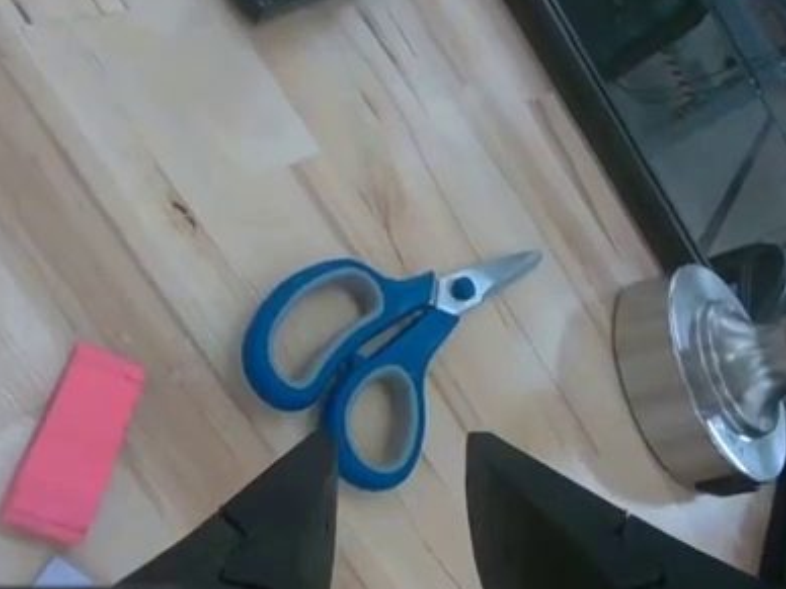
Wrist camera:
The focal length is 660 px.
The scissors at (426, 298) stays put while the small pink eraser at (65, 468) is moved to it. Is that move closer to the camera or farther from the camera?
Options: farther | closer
farther

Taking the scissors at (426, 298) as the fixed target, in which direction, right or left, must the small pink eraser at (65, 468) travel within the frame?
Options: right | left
right

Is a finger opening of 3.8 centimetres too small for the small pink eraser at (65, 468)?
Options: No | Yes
No

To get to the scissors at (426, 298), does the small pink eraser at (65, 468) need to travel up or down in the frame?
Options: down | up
up

